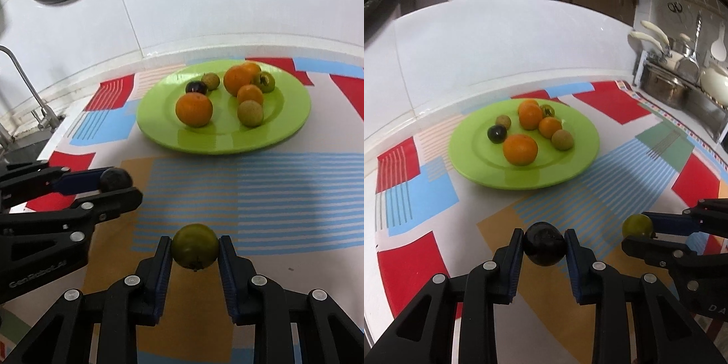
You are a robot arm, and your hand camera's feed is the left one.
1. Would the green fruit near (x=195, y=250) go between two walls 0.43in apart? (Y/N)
N.
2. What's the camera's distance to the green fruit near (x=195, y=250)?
10.2cm.
